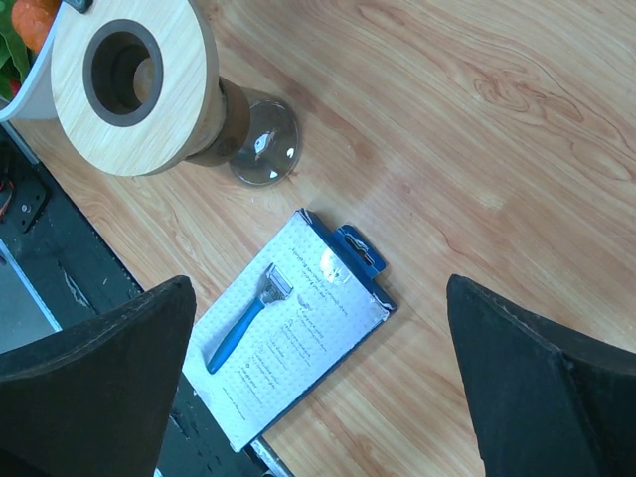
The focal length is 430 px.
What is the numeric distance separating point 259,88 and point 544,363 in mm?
382

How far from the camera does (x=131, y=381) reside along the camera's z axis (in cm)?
10.2

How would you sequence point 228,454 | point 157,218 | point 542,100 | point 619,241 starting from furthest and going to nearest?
point 157,218, point 228,454, point 542,100, point 619,241

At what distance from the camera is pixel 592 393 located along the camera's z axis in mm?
68

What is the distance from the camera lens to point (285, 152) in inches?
15.48

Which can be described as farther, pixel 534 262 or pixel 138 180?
pixel 138 180

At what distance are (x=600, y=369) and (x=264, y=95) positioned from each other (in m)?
0.382

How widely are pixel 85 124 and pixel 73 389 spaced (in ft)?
0.766

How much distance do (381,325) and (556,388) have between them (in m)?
0.282

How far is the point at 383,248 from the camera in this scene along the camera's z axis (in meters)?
0.358

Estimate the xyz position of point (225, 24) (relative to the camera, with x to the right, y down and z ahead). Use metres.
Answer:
(-0.094, -0.217, 0.429)

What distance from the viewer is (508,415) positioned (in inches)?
3.93

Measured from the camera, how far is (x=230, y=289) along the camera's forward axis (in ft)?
1.243

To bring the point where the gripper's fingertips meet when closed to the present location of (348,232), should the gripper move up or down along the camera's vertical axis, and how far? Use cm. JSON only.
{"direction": "up", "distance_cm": 2.3}

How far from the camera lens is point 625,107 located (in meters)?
0.290

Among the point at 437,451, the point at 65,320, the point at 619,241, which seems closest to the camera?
the point at 619,241

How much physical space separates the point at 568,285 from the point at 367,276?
146mm

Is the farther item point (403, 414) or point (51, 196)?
point (51, 196)

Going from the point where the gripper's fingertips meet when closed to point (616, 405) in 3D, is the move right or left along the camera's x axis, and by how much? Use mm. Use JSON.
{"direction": "right", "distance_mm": 49}

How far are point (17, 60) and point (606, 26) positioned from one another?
56.1 centimetres

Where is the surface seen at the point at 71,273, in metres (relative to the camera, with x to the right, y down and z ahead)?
(-0.293, 0.042, 0.505)

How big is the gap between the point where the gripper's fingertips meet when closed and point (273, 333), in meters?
0.224

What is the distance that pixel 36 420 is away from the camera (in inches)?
2.70

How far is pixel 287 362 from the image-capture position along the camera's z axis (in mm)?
355

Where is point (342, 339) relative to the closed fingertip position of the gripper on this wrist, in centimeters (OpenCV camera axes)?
(2.4, 6.2, 18.5)

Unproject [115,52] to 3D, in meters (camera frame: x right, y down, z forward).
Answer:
(-0.125, -0.116, 0.263)
